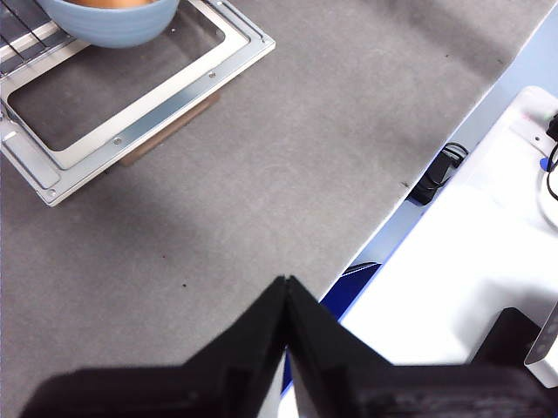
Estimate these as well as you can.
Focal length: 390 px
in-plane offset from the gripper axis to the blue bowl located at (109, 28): 6.0 inches left / 3.8 inches up.
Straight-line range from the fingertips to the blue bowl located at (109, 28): 12.8 inches.
